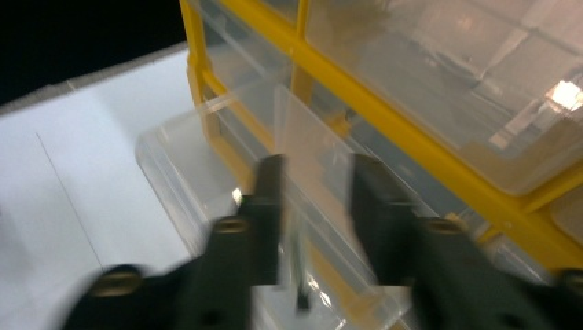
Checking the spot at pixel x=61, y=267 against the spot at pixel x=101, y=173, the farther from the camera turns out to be the spot at pixel x=101, y=173.
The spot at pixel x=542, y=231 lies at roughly 101 mm from the camera.
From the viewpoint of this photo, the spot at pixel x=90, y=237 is 298 mm away.
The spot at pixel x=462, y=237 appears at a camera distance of 70 mm.
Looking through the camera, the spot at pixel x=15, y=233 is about 294 mm away.
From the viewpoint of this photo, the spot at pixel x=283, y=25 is 157 mm away.
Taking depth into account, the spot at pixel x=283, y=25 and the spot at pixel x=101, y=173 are 292 mm apart.
